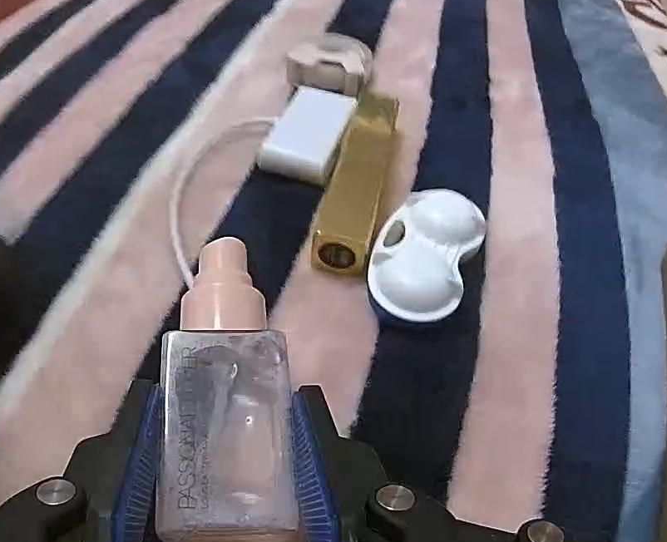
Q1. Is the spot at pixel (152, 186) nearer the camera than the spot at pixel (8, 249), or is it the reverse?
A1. spot at pixel (8, 249)

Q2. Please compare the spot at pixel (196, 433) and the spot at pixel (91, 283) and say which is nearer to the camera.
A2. spot at pixel (196, 433)

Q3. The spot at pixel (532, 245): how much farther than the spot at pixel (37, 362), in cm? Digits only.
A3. 4.6

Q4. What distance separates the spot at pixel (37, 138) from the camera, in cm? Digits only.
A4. 20.9

